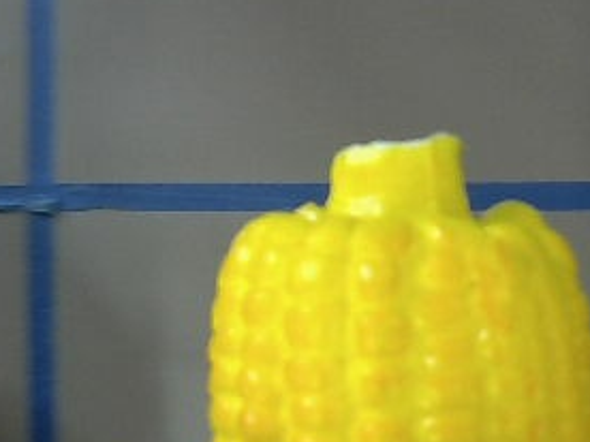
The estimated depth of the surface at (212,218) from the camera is 0.351m.
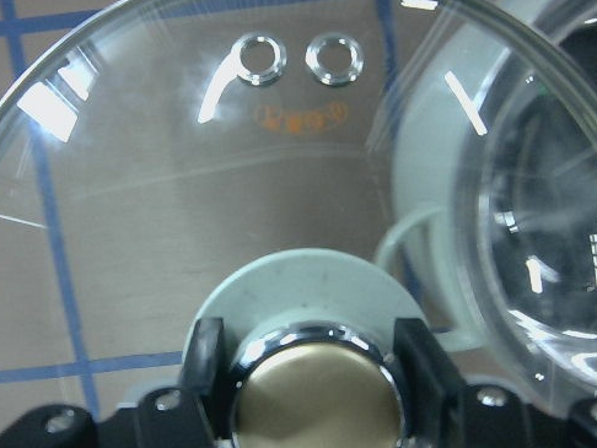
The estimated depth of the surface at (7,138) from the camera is 0.186m.
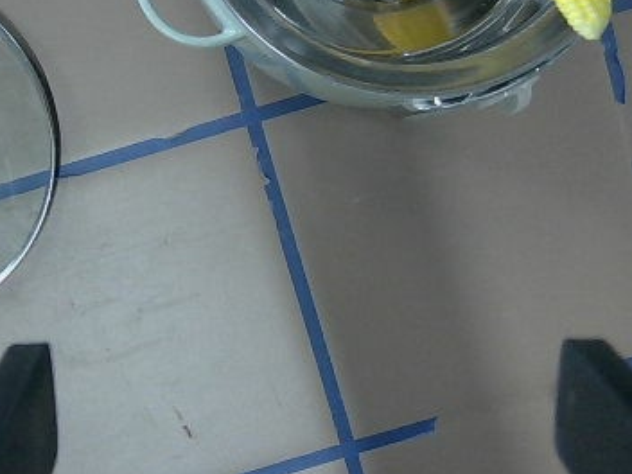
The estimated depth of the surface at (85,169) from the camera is 0.541m.
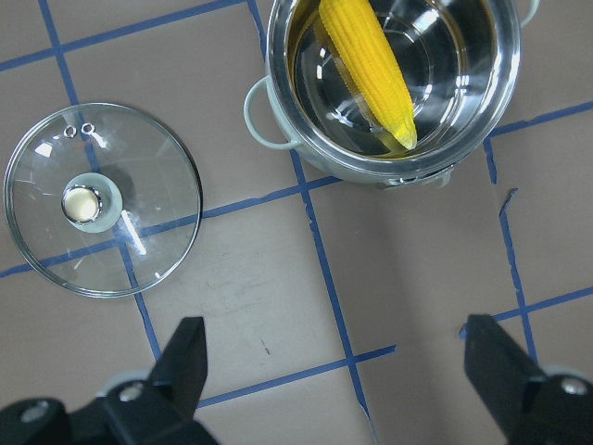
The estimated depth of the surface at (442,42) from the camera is 0.484m.
